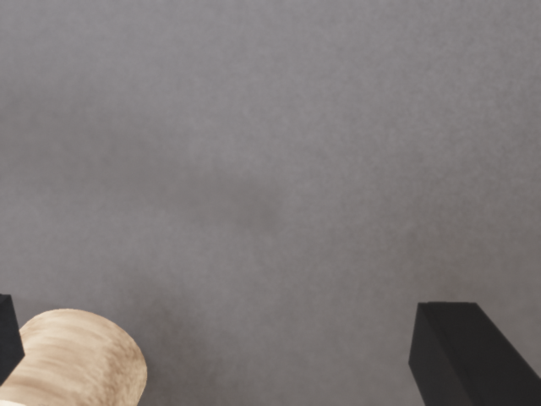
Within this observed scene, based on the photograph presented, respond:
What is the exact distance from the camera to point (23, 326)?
123mm

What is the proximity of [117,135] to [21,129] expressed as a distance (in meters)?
0.023

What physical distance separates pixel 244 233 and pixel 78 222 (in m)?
0.043

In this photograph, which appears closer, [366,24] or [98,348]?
[366,24]

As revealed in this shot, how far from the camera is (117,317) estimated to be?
0.394ft

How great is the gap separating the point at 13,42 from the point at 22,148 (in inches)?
0.96

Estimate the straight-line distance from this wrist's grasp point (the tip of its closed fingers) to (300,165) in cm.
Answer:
4.4

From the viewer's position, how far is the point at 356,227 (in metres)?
0.106

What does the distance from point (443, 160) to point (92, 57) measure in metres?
0.083

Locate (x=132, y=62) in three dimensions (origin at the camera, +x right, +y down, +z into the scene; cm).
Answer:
(-3.1, -3.1, 9.5)

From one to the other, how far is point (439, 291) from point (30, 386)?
0.329 ft

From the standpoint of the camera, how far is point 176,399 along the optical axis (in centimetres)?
13.0

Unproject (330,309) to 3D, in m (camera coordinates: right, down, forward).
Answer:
(0.016, 0.029, 0.115)

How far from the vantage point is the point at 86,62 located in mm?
95

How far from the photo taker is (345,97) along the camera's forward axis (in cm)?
9.5

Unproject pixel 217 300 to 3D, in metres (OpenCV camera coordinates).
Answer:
(-0.014, 0.027, 0.116)

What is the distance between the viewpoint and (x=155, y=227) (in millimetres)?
109

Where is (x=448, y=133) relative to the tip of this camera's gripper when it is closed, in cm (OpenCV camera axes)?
(5.0, -3.8, 2.2)

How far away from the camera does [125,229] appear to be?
0.110 m

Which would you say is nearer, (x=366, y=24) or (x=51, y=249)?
(x=366, y=24)

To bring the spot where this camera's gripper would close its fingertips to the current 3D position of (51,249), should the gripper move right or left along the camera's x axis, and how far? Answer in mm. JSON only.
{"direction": "left", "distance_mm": 49}

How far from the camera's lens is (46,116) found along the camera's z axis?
100mm

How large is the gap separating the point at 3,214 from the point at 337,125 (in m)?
0.088
